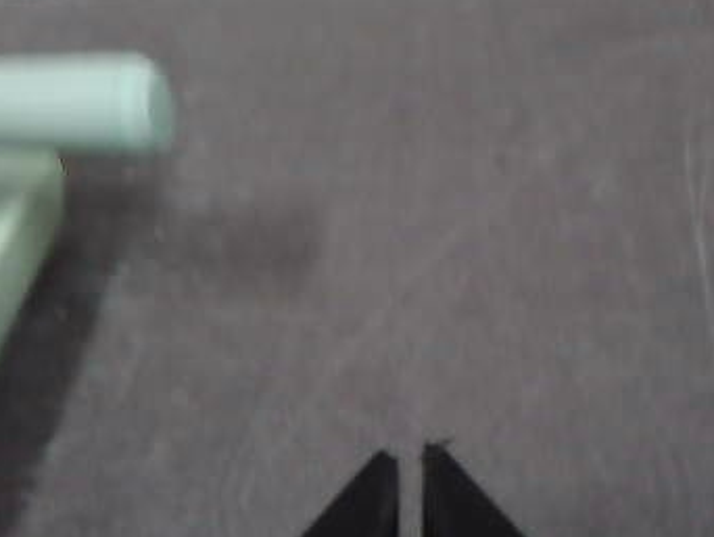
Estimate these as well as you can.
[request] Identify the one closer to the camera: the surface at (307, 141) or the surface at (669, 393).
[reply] surface at (669, 393)
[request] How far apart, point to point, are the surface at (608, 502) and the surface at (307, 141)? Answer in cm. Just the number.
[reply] 26.6
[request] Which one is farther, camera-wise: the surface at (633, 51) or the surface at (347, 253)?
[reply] surface at (633, 51)
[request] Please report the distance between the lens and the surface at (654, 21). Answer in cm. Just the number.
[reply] 59.6
